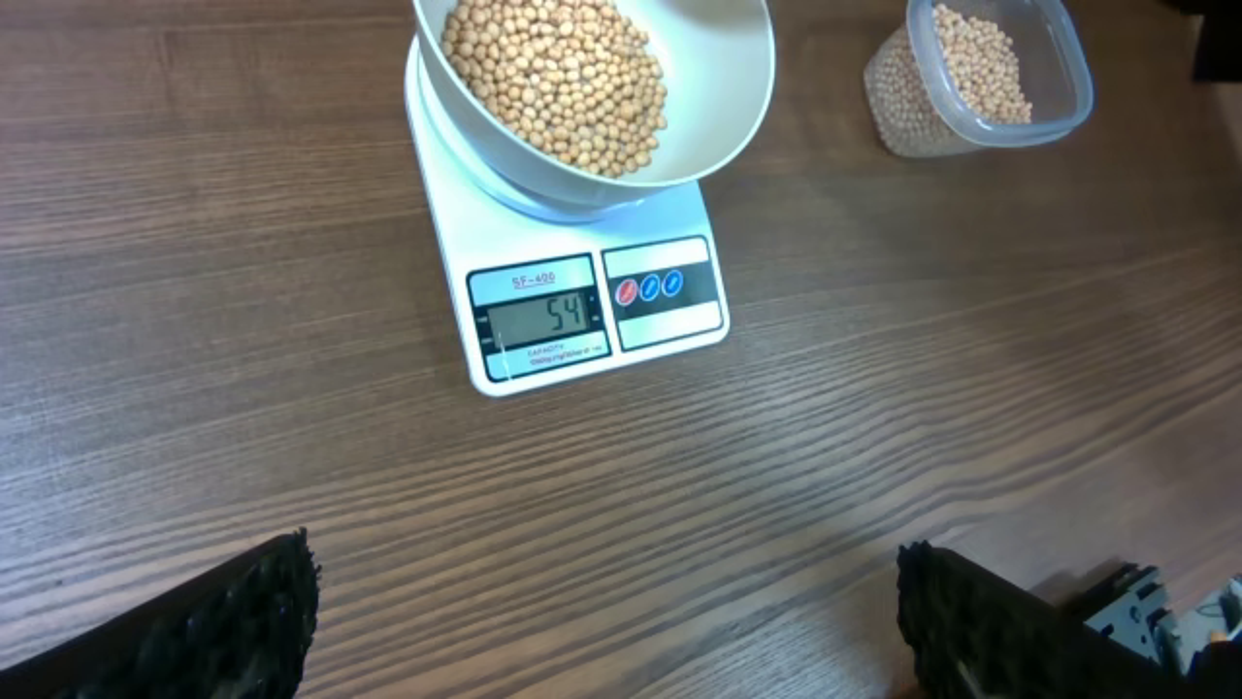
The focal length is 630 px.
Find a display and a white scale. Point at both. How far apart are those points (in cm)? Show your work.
Display: at (540, 319), depth ≈ 31.6 cm
White scale: at (588, 298), depth ≈ 32.8 cm
Gap across the image ≈ 2.6 cm
Depth gap = 32.8 − 31.6 = 1.2 cm
Total distance = √(gap across the image² + depth gap²) = √(2.6² + 1.2²) = 2.9 cm
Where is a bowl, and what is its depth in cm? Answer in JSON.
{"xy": [713, 45], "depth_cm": 32.1}
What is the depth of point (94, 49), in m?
0.275
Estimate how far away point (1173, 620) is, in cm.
46.6
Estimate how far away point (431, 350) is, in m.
0.310
